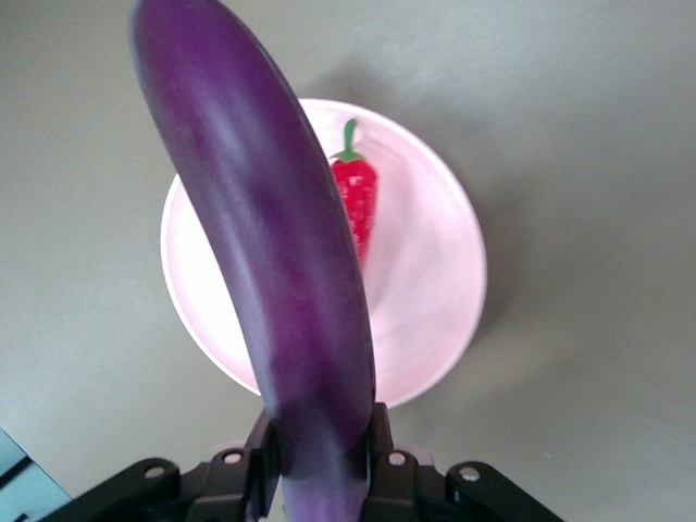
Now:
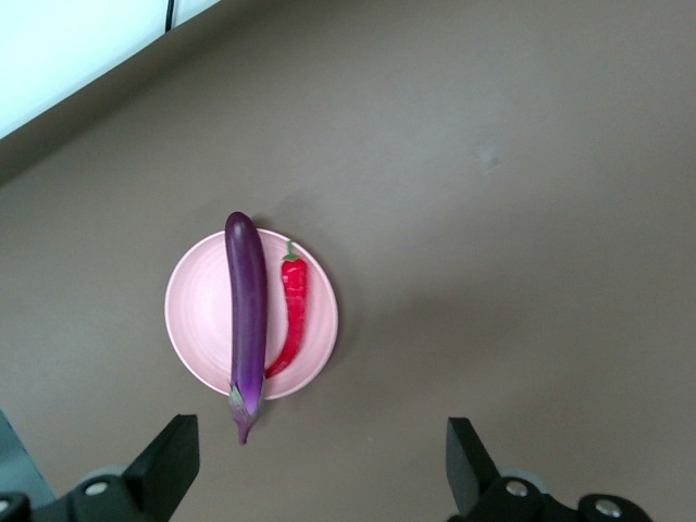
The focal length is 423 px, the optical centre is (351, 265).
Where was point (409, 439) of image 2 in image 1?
[624, 456]
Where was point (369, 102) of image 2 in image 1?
out of view
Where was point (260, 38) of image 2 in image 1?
out of view
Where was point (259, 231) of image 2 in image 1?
[304, 103]
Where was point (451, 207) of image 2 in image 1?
out of view
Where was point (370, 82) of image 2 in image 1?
out of view
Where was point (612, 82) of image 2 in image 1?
out of view
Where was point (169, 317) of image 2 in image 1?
[175, 291]
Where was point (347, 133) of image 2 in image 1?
out of view
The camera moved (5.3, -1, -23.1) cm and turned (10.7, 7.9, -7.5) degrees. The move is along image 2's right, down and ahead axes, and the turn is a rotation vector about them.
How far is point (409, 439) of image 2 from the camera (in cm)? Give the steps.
Same point in image 1: (624, 456)
Lens distortion: small
Without the rotation = (624, 456) rotated by (-10.7, -7.9, 7.5) degrees = (541, 575)
Disparity in y = 575 − 439 = 136 px
Pixels from centre = 575 − 265 = 310 px
Depth = (focal length × move down − pixels from centre × move ahead) / disparity = (423 × (-1) − 310 × (-23.1)) / 136 = (-423 − (-7161)) / 136 = 6738 / 136 = 49.5 cm
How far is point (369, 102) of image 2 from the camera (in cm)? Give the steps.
Same point in image 1: out of view, so can't triangulate
Depth by eye ≈ 45.0 cm
